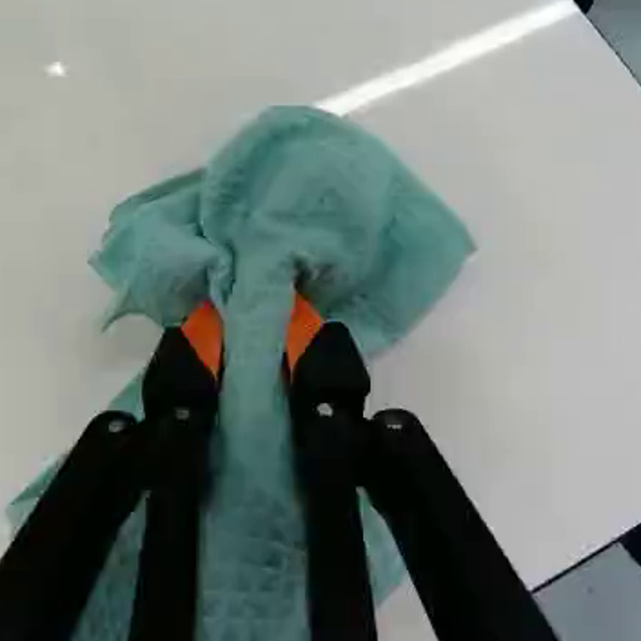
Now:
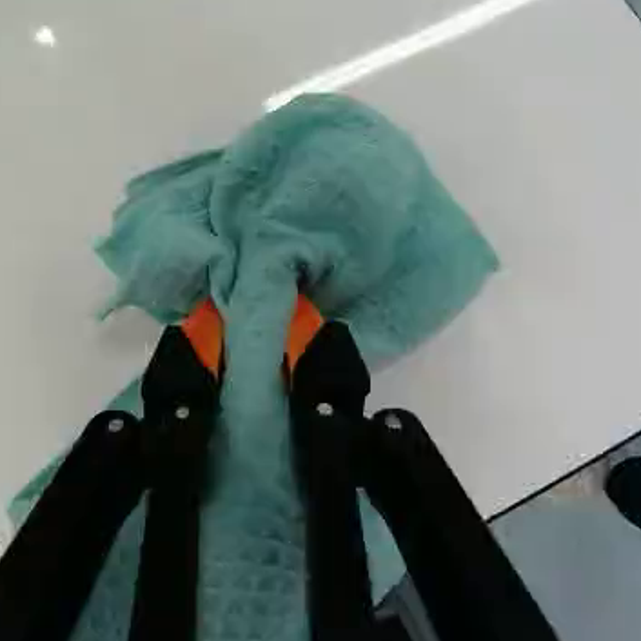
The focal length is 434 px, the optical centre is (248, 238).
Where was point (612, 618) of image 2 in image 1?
out of view
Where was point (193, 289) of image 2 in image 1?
moved
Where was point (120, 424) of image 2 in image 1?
on the gripper
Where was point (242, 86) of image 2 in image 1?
hidden
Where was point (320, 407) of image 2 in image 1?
on the gripper
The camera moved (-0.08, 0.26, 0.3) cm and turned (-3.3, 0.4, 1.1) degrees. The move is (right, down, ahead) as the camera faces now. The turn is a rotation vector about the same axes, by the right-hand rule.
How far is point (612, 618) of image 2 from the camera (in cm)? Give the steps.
Match in image 1: out of view, so can't triangulate
Depth ≈ 84.3 cm
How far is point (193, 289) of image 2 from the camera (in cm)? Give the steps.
Match in image 1: it moved, so can't triangulate
Depth ≈ 15.1 cm
